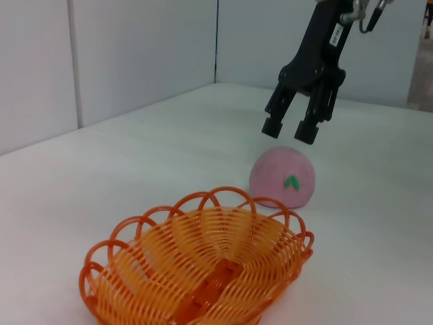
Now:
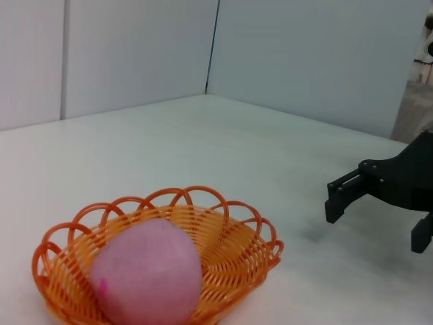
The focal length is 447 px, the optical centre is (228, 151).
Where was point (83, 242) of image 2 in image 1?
[122, 257]
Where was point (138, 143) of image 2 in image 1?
[157, 143]
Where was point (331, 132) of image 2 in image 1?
[346, 106]
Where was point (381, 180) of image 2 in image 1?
moved
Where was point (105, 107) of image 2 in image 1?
[119, 109]
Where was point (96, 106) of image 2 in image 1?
[110, 110]
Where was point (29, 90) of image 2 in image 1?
[45, 104]
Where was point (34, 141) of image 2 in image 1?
[57, 154]
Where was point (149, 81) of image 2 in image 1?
[158, 78]
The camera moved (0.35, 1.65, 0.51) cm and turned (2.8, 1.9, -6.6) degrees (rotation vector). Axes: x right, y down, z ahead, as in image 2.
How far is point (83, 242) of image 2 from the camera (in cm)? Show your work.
Match in image 1: (122, 257)
Lens distortion: small
Corrected for the turn = (122, 257) rotated by (-2.8, -1.9, 6.6) degrees = (92, 267)
Parallax in y = 267 − 242 = 25 px
Pixels from centre = 267 − 151 = 116 px
Depth = (focal length × move down − pixels from centre × move ahead) / parallax = (447 × 1.65 − 116 × 0.51) / 25 = (737.55 − 59.16) / 25 = 678.39 / 25 = 27.1 cm
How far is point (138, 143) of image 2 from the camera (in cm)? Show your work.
Match in image 1: (157, 143)
Lens distortion: small
Corrected for the turn = (157, 143) rotated by (-2.8, -1.9, 6.6) degrees = (142, 156)
Parallax in y = 156 − 143 = 13 px
Pixels from centre = 156 − 151 = 5 px
Depth = (focal length × move down − pixels from centre × move ahead) / parallax = (447 × 1.65 − 5 × 0.51) / 13 = (737.55 − 2.55) / 13 = 735 / 13 = 56.5 cm
